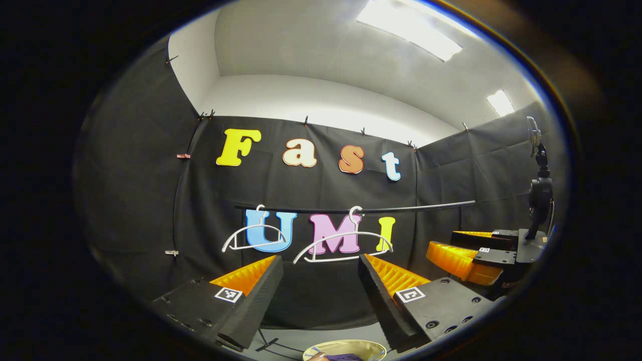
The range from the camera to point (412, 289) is 7 centimetres.
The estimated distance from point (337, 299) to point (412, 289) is 112 centimetres.
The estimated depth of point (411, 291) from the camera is 6 centimetres.
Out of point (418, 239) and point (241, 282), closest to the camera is point (241, 282).
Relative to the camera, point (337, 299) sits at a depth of 82 centimetres.
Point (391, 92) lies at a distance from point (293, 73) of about 142 centimetres.
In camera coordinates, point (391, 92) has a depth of 178 centimetres.
